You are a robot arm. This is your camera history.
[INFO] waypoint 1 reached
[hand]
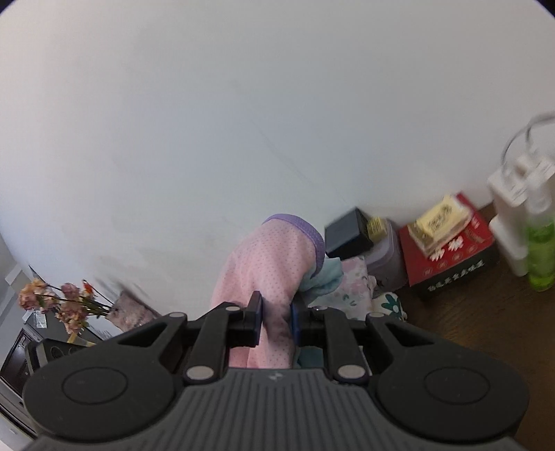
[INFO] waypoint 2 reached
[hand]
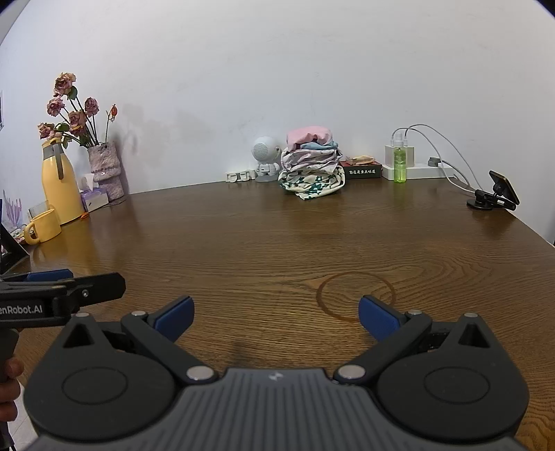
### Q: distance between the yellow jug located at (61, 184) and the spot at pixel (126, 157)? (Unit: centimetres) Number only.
33.3

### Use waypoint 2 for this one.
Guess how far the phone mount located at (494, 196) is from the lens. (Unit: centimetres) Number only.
39.3

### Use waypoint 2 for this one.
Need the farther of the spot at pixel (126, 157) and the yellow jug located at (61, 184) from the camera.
spot at pixel (126, 157)

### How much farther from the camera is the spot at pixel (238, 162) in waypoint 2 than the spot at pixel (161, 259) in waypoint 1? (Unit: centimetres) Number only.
27.6

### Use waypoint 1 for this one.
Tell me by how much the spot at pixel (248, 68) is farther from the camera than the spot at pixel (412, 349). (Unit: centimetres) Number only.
18.7

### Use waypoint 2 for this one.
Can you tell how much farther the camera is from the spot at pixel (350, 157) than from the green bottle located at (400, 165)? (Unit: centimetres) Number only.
14.8

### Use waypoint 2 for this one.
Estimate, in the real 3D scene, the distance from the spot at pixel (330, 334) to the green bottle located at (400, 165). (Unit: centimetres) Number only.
55.6

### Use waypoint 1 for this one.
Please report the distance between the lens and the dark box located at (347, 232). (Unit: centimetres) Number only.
32.3

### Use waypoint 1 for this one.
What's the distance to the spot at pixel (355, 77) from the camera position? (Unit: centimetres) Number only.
22.5

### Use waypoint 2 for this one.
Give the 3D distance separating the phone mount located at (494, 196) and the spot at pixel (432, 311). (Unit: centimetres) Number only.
38.9

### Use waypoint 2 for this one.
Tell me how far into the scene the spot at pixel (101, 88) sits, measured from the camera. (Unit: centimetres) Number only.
82.6

